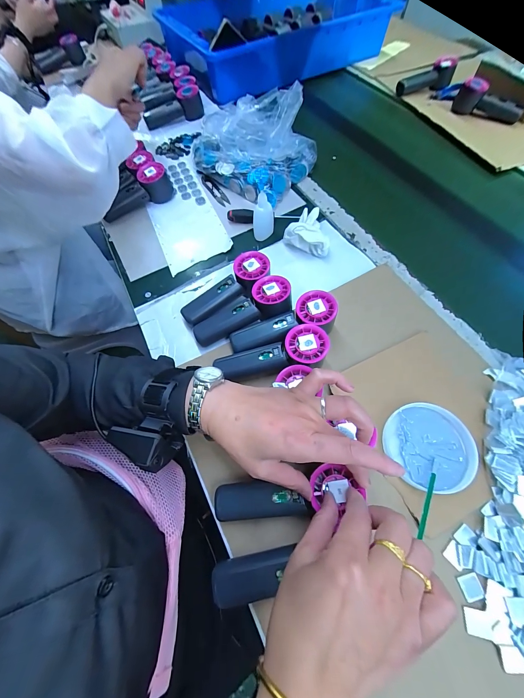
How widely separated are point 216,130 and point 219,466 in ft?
2.10

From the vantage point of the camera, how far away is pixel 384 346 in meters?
0.40

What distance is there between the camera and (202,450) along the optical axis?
0.35 m

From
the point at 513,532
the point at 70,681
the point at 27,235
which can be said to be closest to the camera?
the point at 70,681

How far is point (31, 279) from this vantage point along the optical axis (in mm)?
559

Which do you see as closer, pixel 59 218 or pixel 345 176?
pixel 59 218

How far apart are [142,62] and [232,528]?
75.8cm

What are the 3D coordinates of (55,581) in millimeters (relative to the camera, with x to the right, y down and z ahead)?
(-118, 133, 155)

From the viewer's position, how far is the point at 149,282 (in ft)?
1.60

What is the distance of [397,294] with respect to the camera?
418 millimetres

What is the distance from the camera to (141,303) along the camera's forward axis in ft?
1.54

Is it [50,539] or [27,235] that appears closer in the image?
[50,539]

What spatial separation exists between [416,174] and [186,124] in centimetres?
59.3

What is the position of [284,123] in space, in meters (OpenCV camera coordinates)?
(0.048, -0.474, 0.569)

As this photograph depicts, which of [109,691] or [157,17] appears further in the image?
[157,17]

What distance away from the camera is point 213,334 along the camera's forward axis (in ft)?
1.32

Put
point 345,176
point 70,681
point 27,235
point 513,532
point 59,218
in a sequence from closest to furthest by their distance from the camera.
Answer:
point 70,681
point 513,532
point 59,218
point 27,235
point 345,176

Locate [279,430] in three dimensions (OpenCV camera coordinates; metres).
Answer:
(0.015, 0.070, 0.231)

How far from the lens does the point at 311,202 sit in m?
0.55

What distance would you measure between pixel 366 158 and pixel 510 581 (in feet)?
2.56

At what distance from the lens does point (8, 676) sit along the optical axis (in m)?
0.12

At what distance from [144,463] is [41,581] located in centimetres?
9.9

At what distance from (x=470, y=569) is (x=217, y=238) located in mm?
592
